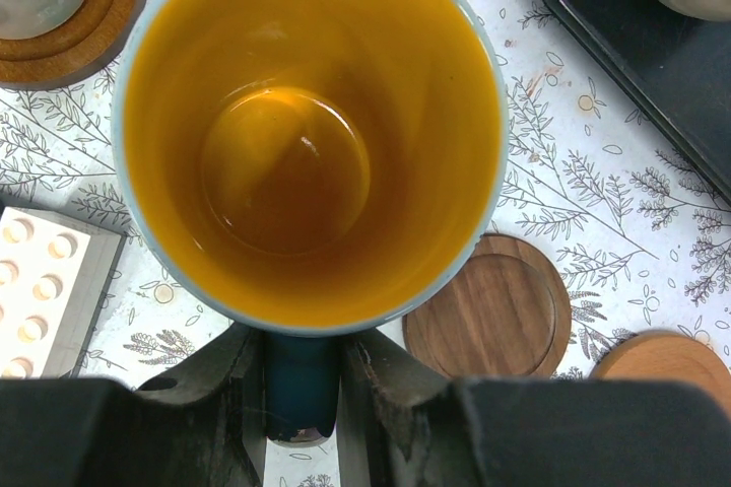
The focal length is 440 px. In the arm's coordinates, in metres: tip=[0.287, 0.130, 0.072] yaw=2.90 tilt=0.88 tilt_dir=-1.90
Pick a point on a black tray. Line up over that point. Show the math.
Black tray: pixel (660, 50)
Spot straight below the gripper: (290, 285)
Offset right in the image ~ 0.201 m
Offset up in the image ~ 0.124 m
Image right, in the arm's axes = (cos(yaw), sin(yaw)) = (cos(2.90), sin(2.90)) = (-0.971, 0.239)
Image up, in the arm's axes = (-sin(yaw), cos(yaw)) = (-0.239, -0.971)
Move = offset right * image right + offset up * image up = 0.201 * (-0.971, 0.239) + 0.124 * (-0.239, -0.971) = (-0.225, -0.072) m
Target = tip + move = (0.287, 0.130) + (-0.225, -0.072) = (0.062, 0.058) m
Distance to move = sqrt((-0.225)**2 + (-0.072)**2) = 0.236 m
Lined up before the move (within 0.02 m)? 0.236 >= 0.02, so no
